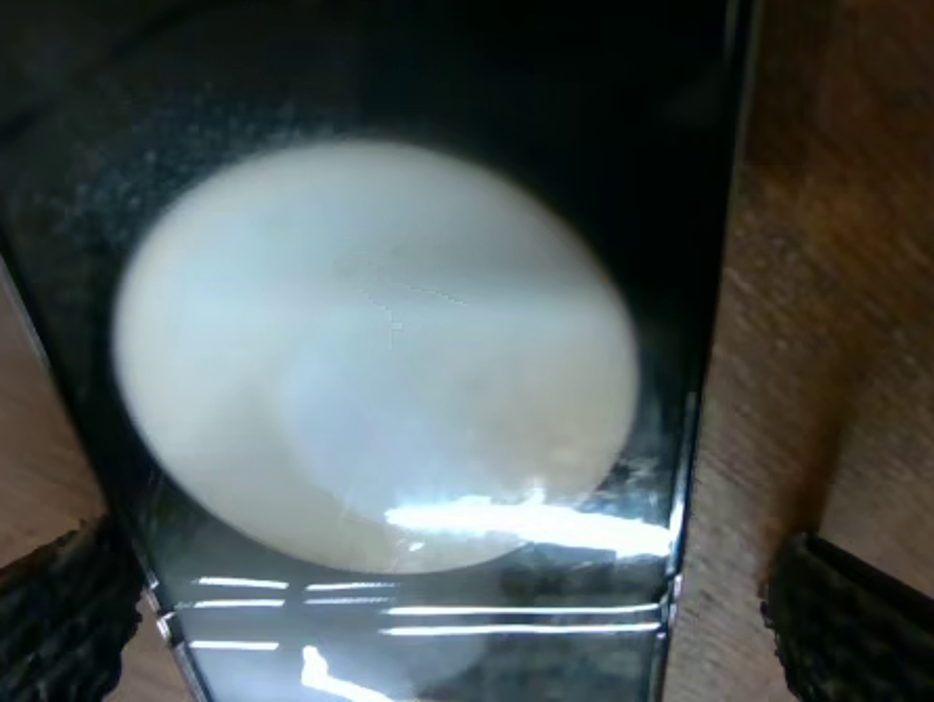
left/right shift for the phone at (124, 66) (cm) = left by 3.1
